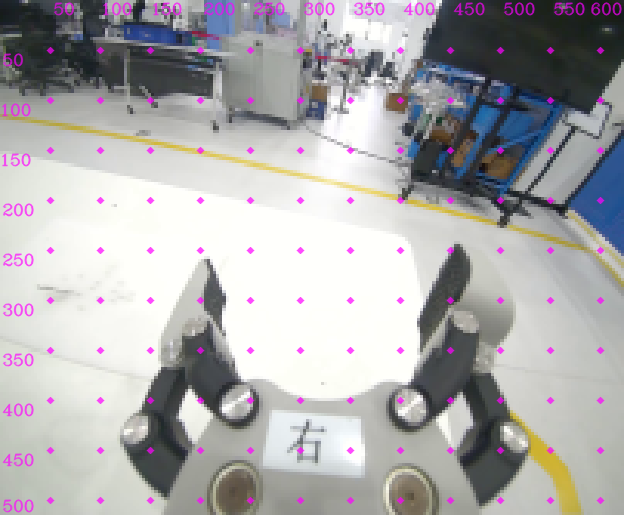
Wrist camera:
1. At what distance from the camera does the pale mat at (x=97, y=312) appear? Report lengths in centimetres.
The pale mat at (x=97, y=312) sits about 27.4 centimetres away.
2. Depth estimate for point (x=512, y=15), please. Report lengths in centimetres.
Roughly 121.8 centimetres.
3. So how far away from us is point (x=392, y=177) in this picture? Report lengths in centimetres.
It's 242.0 centimetres away.
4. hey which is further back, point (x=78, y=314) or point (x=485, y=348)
Point (x=78, y=314), I'd say.
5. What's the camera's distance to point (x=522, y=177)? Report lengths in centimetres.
I'd estimate 244.7 centimetres.
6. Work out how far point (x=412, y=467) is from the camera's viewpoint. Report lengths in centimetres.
Close to 4.6 centimetres.
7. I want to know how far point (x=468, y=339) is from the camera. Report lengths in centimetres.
About 6.8 centimetres from the camera.
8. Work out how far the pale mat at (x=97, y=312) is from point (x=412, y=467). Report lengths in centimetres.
approx 37.9 centimetres
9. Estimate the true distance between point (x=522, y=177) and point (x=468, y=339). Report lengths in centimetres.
331.1 centimetres or so.
